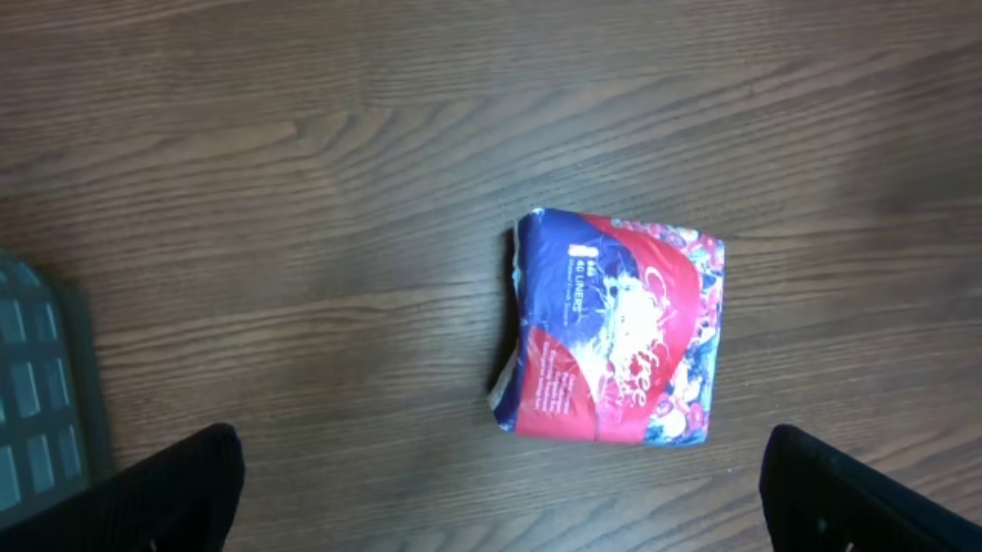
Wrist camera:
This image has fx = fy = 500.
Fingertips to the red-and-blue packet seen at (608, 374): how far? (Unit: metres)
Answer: 0.196 m.
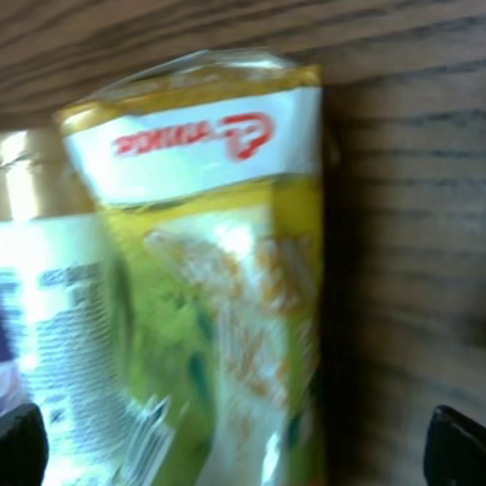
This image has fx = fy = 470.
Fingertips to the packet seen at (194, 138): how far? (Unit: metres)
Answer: 0.058 m.
